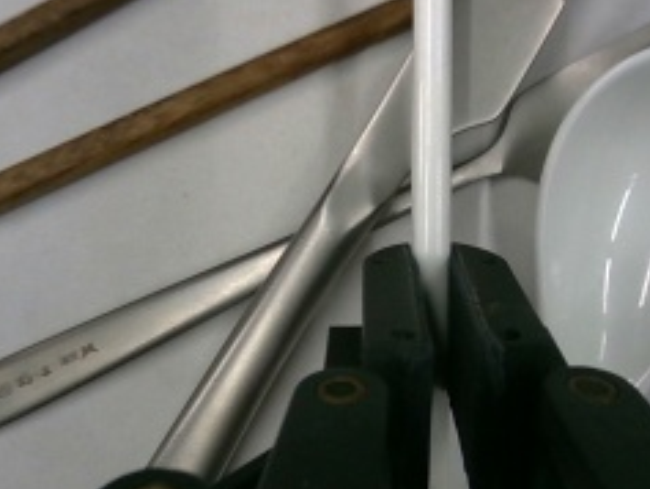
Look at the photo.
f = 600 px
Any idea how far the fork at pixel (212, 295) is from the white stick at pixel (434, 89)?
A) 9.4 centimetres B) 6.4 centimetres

B

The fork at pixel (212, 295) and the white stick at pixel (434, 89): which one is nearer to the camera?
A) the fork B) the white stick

B

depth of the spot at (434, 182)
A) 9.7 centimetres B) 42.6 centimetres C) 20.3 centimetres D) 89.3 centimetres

A

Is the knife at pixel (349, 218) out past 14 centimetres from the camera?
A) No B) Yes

A

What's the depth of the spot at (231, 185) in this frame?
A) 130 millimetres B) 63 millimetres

A

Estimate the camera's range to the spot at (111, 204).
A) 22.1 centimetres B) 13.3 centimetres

B

